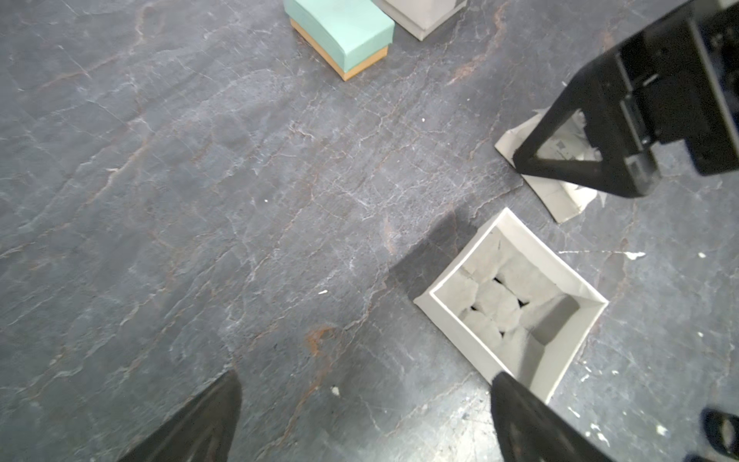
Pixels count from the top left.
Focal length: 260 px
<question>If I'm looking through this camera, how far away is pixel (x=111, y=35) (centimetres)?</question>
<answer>21.3</answer>
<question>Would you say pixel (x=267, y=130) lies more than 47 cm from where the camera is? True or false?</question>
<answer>False</answer>
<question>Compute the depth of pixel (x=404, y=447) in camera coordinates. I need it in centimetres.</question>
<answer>14.3</answer>
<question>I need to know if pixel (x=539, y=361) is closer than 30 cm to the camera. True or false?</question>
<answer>True</answer>
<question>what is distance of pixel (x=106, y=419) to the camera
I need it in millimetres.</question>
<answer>136</answer>
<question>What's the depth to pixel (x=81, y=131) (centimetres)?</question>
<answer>18.5</answer>
